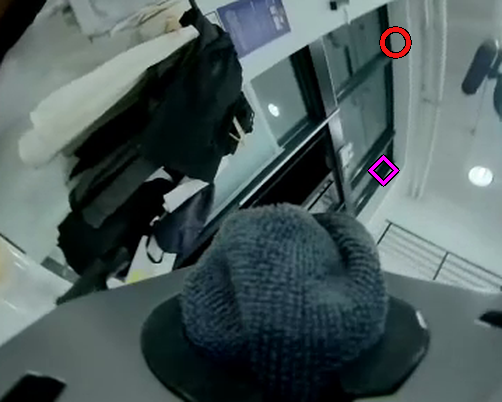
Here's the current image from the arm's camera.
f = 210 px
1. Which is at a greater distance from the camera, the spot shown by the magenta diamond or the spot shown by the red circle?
The spot shown by the magenta diamond.
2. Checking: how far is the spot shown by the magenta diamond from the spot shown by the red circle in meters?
2.67m.
